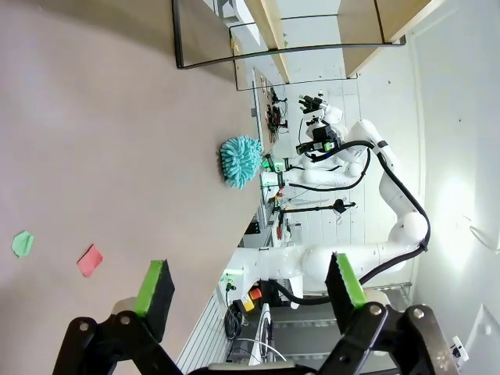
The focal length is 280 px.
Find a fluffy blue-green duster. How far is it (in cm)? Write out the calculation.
Location: (240, 152)
Opposite edges: (239, 137), (244, 183)
Size in pixels = √((244 - 239)² + (183 - 137)²) = 46 px
Real size ≈ 10.7 cm
Depth = focal length × real size / size in pixels = 280 × 10.7 / 46 = 65.1 cm
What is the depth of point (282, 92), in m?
3.192
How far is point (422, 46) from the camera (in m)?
2.875
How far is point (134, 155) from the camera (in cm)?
29.7
